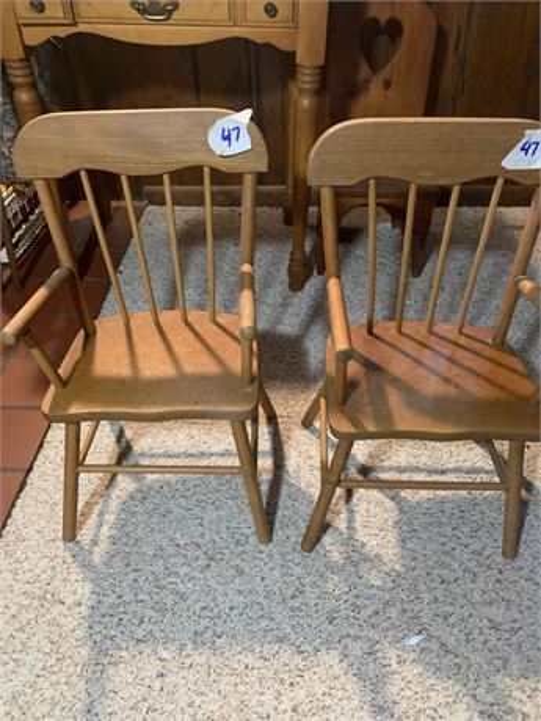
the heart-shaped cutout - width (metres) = 0.09
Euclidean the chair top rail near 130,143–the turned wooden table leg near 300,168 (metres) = 0.56
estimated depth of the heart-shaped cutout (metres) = 1.87
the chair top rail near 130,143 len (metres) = 0.35
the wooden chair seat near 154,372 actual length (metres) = 0.31
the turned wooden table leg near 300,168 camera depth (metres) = 1.66
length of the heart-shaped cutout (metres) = 0.13
